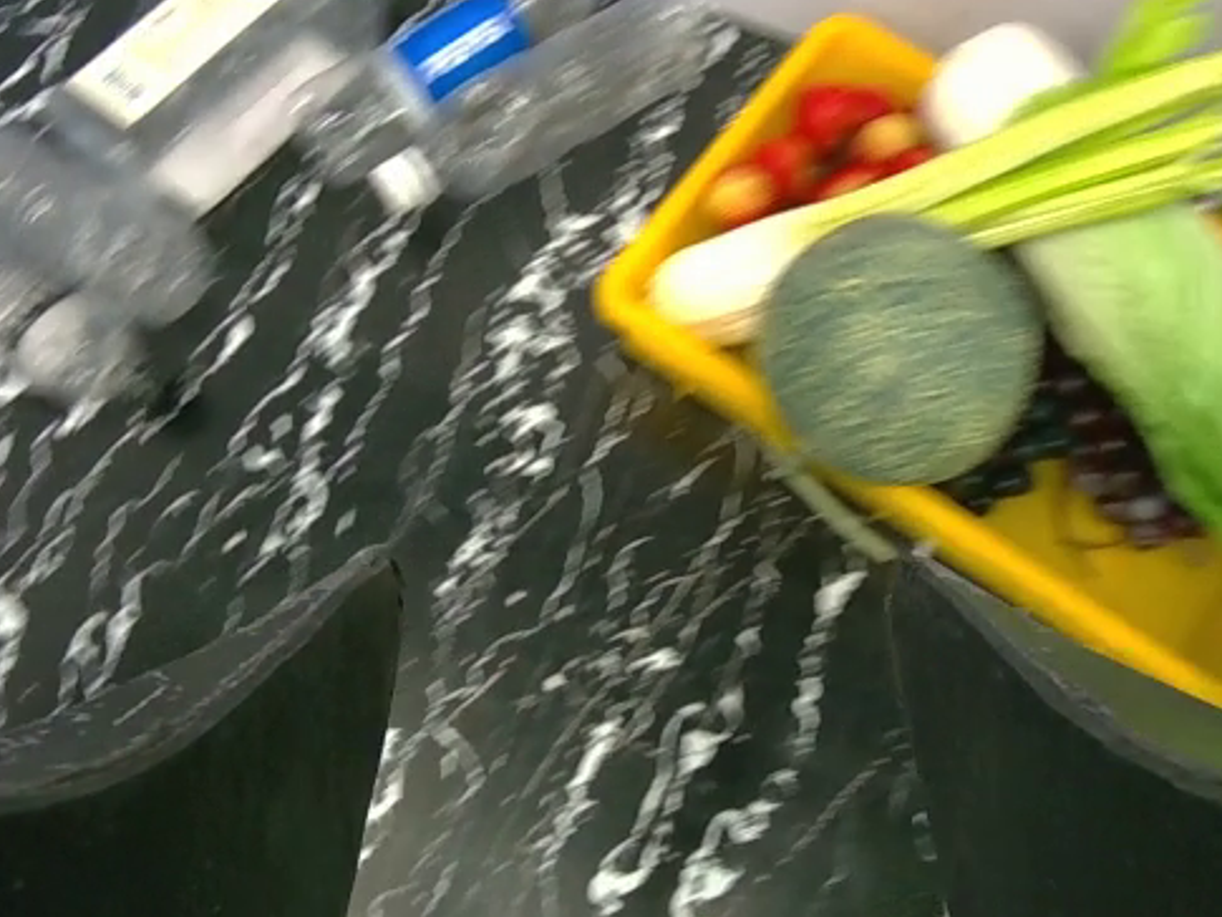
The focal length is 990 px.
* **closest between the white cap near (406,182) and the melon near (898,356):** the melon
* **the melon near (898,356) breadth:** 117 millimetres
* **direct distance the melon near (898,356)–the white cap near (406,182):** 316 millimetres
